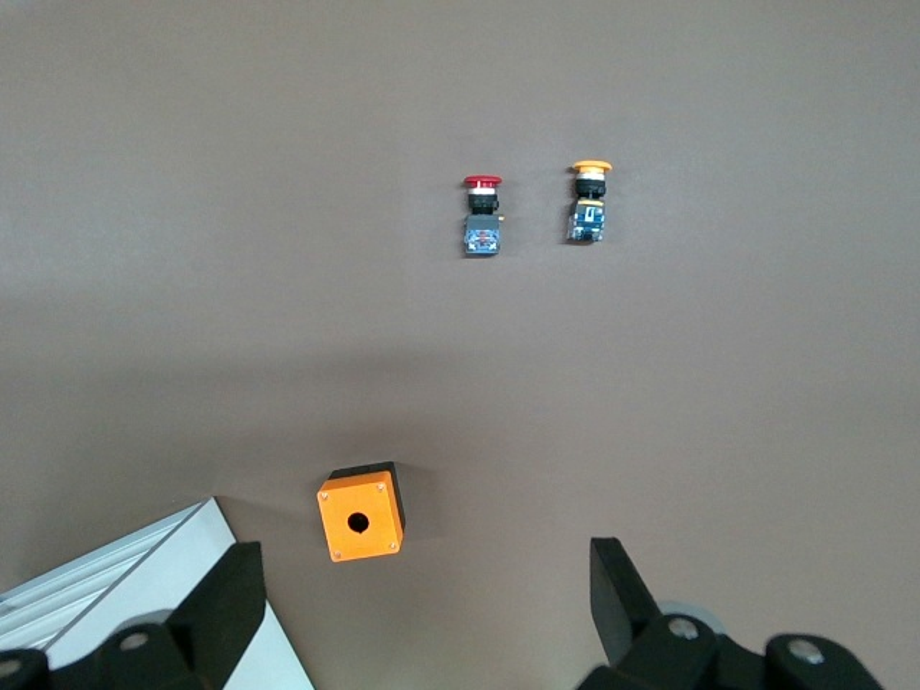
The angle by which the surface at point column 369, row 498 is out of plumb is 89°.
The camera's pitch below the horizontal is 82°.
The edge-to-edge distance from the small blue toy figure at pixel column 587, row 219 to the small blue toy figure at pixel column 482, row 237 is 67 mm.
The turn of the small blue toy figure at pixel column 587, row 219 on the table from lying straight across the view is 86°.
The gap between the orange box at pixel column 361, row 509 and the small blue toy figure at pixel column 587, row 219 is 298 mm.
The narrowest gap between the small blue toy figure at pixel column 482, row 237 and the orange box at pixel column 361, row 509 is 236 mm.
